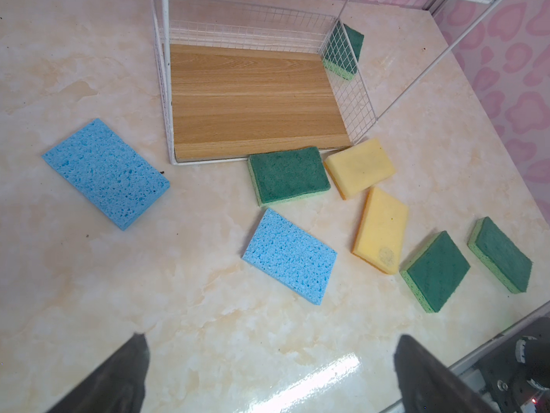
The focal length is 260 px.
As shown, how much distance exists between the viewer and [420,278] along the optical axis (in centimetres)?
40.2

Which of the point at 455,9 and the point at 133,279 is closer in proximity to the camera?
the point at 133,279

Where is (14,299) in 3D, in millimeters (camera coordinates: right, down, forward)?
(-262, 87, 258)

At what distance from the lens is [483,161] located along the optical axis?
1.889 ft

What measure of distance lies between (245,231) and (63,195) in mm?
219

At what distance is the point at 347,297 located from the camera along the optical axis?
37.6 cm

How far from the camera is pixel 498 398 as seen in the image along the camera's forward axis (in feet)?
1.281

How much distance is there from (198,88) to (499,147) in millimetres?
680

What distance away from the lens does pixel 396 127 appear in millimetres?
522

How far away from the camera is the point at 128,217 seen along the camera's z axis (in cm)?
30.1

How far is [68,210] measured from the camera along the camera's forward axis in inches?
11.69

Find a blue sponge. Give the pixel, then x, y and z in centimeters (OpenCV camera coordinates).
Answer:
[104,173], at (-20.4, -3.8, 30.7)

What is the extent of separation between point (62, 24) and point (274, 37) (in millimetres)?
332

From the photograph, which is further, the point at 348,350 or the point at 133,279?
the point at 348,350

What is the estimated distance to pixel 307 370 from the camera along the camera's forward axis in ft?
1.074

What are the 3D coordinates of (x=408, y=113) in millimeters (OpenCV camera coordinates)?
(279, -183, 546)

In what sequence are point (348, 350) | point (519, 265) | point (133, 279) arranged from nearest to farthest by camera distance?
point (133, 279)
point (348, 350)
point (519, 265)

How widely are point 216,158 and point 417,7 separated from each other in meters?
0.733
